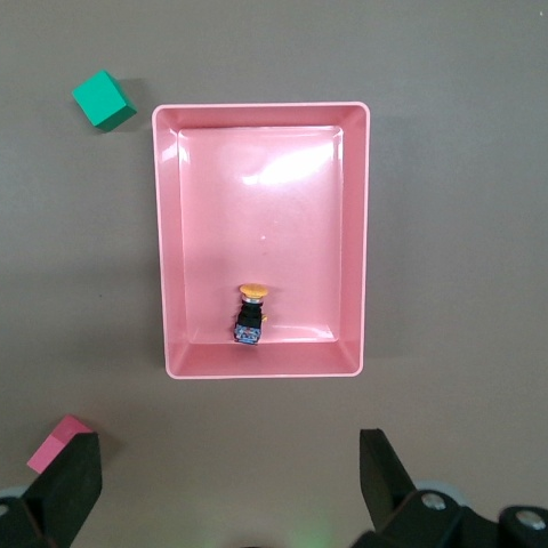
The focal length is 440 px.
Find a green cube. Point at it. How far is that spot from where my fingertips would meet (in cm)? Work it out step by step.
Where the fingertips would meet: pixel (230, 436), depth: about 16.4 cm
Green cube: pixel (101, 96), depth: about 52.8 cm
Ahead = object depth - fingertip depth = 52.8 - 16.4 = 36.4 cm
Right of the fingertips: about -18.0 cm
Down from the fingertips: about -27.5 cm
Distance = sqrt(ahead^2 + right^2 + down^2) = sqrt(36.4^2 + (-18.0)^2 + (-27.5)^2) = 49.0 cm
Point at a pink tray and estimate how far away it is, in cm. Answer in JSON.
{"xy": [263, 183], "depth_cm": 59.4}
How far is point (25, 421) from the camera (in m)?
0.66
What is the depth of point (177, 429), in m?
0.67
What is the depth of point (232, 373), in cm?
55.4
